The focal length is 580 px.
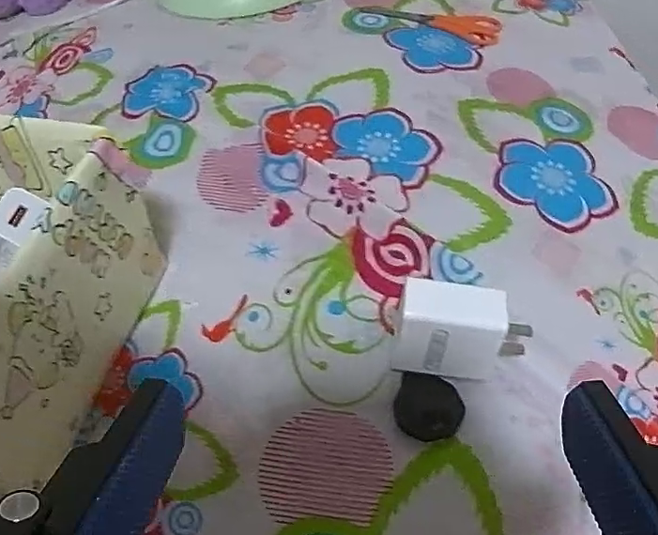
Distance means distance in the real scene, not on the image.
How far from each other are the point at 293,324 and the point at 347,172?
0.111m

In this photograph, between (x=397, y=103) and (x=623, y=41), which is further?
(x=623, y=41)

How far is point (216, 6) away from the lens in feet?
1.566

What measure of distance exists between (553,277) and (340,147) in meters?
0.156

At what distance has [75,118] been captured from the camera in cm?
39.8

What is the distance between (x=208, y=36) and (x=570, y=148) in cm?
31.0

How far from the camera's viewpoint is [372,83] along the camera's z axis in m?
0.407

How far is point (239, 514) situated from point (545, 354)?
160mm

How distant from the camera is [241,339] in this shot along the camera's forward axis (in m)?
0.279

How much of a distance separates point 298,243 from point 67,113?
23.0 cm

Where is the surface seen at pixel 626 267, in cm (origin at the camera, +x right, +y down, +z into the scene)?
(16.6, 0.2, 29.4)

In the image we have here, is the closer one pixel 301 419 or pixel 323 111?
pixel 301 419

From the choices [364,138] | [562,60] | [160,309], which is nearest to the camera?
[160,309]

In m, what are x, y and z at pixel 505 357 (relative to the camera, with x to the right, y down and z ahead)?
(0.084, 0.044, 0.266)

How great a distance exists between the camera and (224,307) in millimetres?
290

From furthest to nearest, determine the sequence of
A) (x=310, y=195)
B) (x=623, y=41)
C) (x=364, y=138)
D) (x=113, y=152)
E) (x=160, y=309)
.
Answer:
(x=623, y=41) > (x=364, y=138) > (x=310, y=195) > (x=160, y=309) > (x=113, y=152)

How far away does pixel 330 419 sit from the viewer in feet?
0.828

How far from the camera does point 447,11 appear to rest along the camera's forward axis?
478 mm

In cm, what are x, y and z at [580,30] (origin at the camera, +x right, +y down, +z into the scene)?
(22.8, -21.5, 45.9)

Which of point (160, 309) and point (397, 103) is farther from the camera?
point (397, 103)

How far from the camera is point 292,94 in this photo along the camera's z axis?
402 mm

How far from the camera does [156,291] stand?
0.301m
